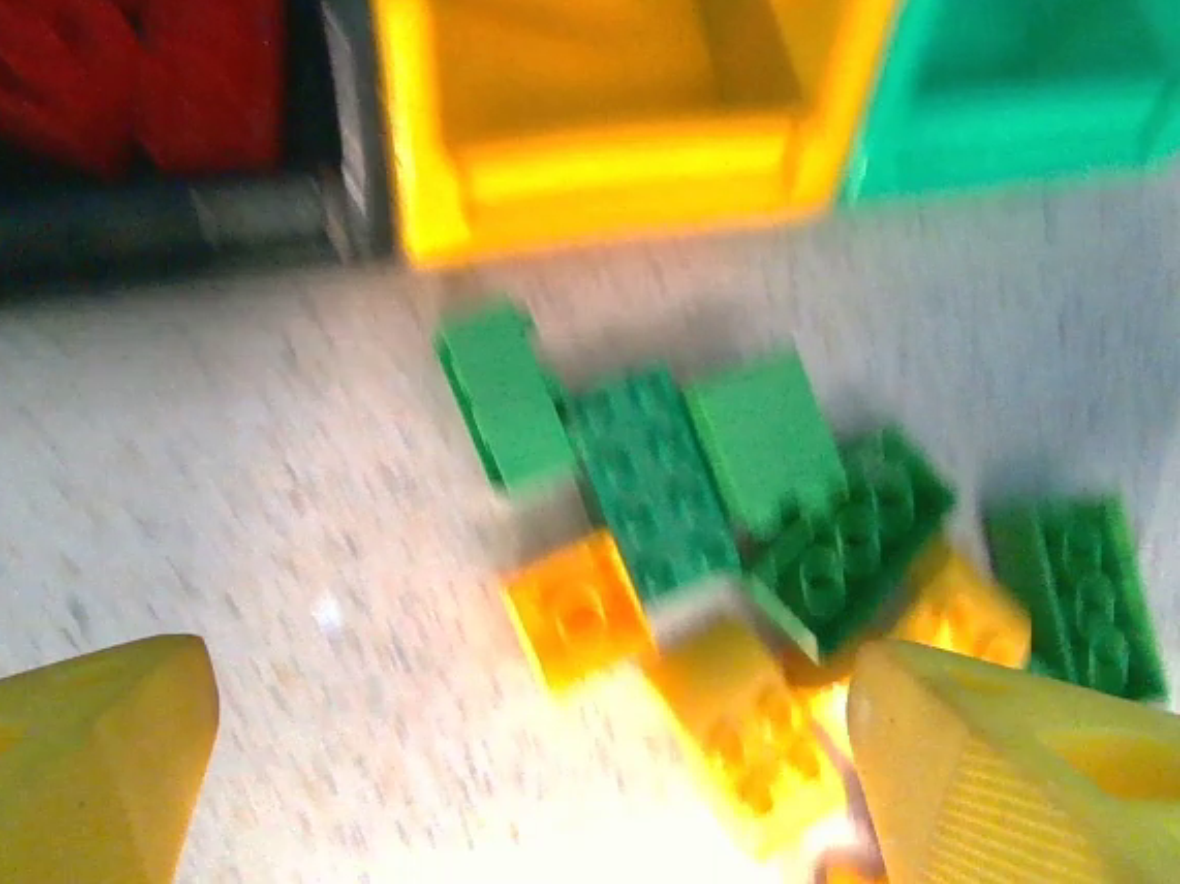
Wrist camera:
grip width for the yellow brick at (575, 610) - 1.2 inches
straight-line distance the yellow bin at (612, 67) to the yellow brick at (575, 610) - 6.4 inches
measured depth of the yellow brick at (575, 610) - 8.2 inches
